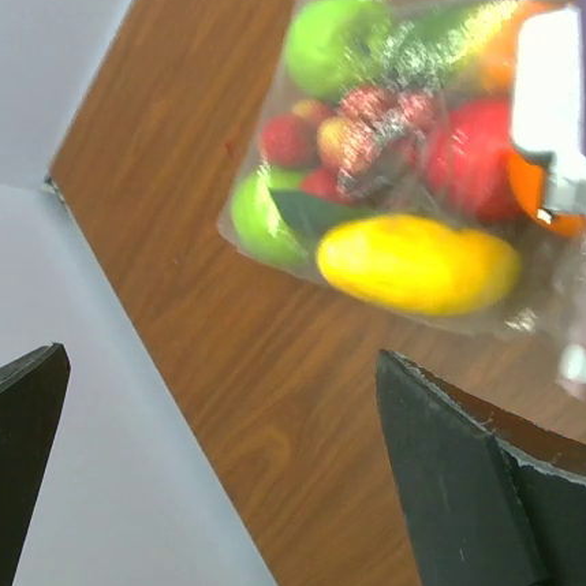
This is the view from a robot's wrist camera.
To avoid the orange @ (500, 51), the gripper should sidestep left.
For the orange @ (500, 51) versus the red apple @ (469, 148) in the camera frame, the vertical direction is up.
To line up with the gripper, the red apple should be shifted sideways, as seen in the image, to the left.
